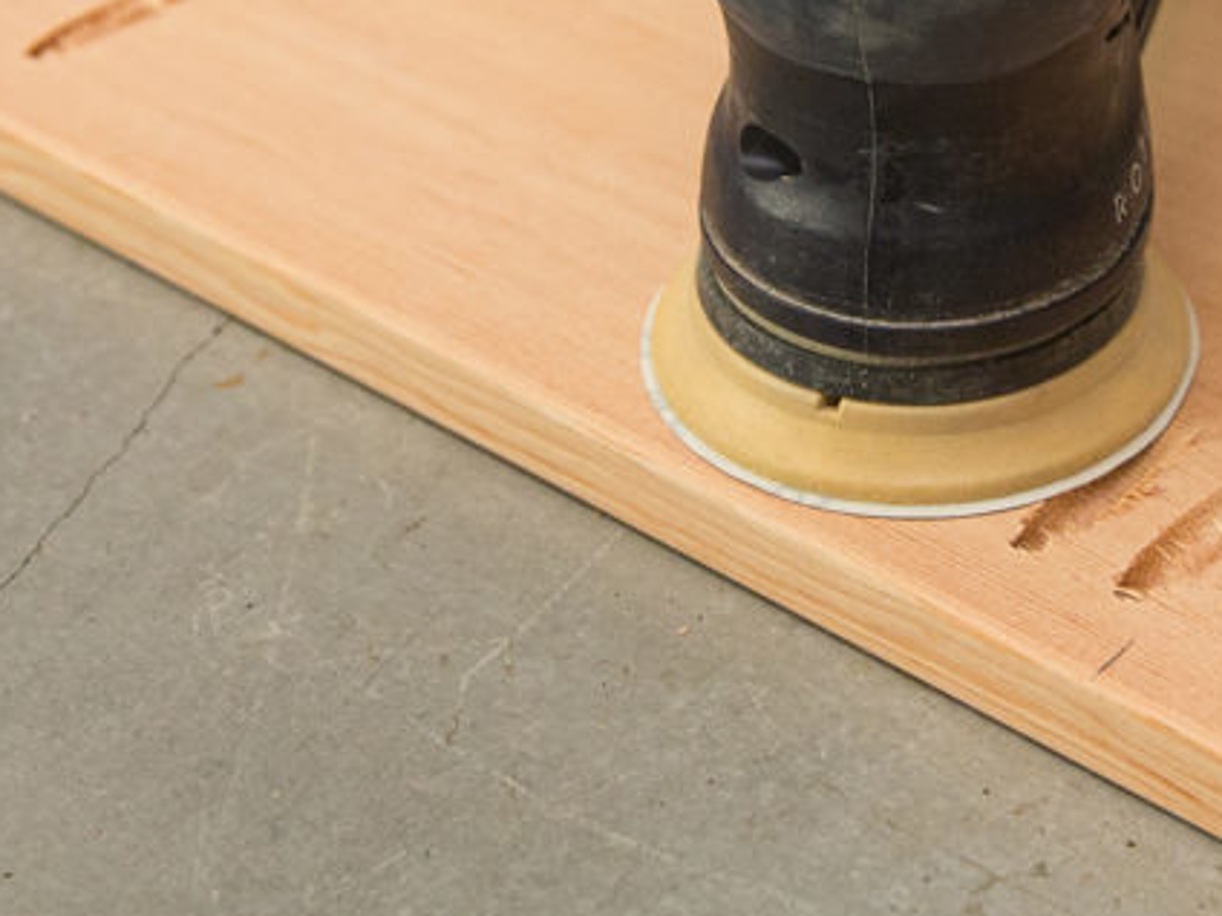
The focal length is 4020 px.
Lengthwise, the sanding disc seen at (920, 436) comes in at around 11.4 cm.
